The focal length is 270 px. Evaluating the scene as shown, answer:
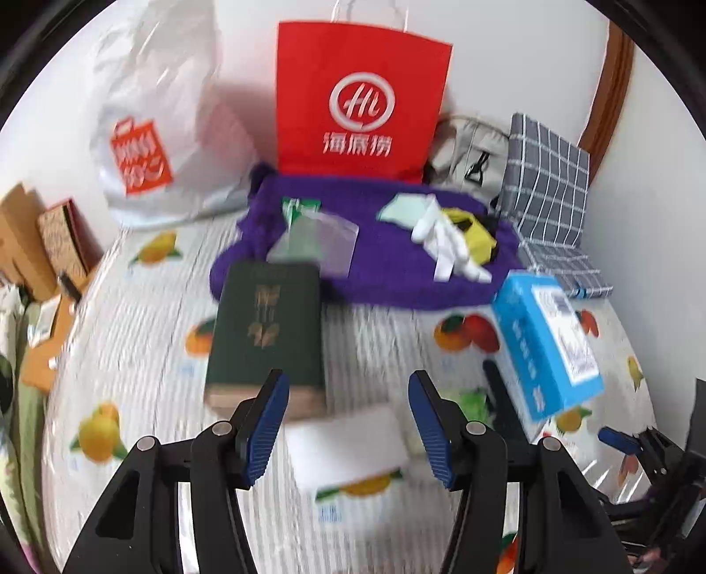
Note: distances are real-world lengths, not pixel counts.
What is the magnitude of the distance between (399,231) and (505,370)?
222mm

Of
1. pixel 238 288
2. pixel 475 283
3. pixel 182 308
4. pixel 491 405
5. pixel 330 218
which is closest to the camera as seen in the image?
pixel 238 288

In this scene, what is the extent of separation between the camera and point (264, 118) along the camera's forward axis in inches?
14.13

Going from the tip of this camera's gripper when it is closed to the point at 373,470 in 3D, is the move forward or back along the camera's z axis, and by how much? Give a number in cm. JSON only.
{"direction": "forward", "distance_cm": 2.1}

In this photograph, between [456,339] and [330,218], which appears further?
[330,218]

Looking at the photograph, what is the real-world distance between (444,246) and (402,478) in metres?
0.244

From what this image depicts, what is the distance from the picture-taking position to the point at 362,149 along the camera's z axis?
33.9 centimetres

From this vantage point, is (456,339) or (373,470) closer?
(373,470)

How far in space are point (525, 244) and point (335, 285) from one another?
11.79 inches

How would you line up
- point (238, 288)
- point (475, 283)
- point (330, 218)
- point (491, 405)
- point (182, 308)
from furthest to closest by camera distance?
1. point (330, 218)
2. point (475, 283)
3. point (182, 308)
4. point (491, 405)
5. point (238, 288)

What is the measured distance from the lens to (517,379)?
244 mm

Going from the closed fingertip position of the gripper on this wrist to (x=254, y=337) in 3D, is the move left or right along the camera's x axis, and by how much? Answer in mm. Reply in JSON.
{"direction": "left", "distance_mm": 62}

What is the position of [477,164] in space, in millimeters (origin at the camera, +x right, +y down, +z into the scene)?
(211, -233, 366)

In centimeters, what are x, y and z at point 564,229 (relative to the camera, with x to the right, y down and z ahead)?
(42.5, -15.2, 39.2)

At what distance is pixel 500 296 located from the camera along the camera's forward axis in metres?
0.275

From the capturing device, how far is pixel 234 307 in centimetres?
18.4

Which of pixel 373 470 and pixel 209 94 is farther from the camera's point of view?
pixel 209 94

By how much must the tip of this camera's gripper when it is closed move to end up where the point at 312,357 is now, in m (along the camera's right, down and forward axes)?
(-0.023, -0.002, 0.039)

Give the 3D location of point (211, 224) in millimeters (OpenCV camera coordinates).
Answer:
(-189, -114, 328)

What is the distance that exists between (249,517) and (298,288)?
0.596 ft

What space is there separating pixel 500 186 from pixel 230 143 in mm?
419

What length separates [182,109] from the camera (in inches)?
7.36

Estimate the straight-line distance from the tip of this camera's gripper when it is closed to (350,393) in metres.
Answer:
0.098

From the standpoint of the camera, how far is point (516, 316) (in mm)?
247

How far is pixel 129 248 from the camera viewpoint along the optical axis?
288 millimetres

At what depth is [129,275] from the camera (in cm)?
26.1

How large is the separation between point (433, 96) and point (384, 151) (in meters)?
0.114
